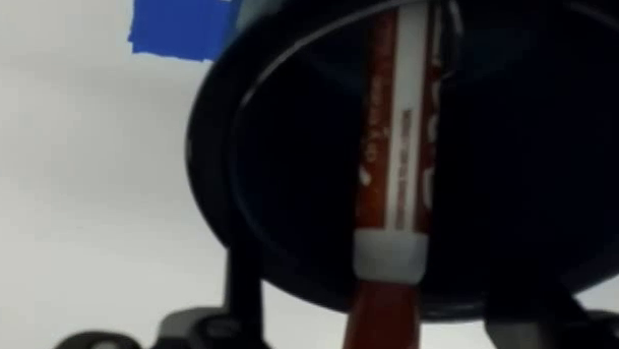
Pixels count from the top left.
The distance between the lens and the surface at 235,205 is 6.5 inches.
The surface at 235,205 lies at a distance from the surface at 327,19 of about 2.1 inches.
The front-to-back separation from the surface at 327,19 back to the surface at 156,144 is 5.7 inches.
